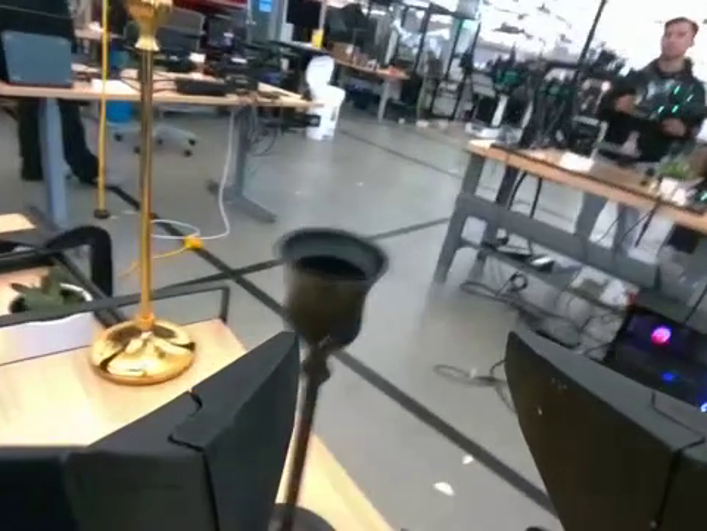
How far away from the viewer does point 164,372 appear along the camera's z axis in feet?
1.013

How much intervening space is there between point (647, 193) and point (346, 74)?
443.6cm

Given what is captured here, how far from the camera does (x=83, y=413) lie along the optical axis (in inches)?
10.73

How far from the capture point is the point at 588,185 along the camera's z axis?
2119 mm

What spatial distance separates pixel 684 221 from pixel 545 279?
0.713 metres

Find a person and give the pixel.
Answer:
(663, 74)

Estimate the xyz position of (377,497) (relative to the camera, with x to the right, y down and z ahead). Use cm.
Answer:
(7.3, 70.2, 143.3)

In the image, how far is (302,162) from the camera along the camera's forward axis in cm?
427.8

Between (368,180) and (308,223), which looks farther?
(368,180)

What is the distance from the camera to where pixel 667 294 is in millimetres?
2091

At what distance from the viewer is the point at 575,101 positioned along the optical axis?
268.0cm

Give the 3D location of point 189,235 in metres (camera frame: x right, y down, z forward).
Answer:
(-0.942, -0.173, 2.734)

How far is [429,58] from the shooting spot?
210.60 inches

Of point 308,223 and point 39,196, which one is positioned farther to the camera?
point 308,223

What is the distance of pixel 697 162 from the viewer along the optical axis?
2.302 meters

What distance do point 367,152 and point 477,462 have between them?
12.787 feet

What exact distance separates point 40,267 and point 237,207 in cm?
263.0

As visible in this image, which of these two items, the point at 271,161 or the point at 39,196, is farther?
the point at 271,161
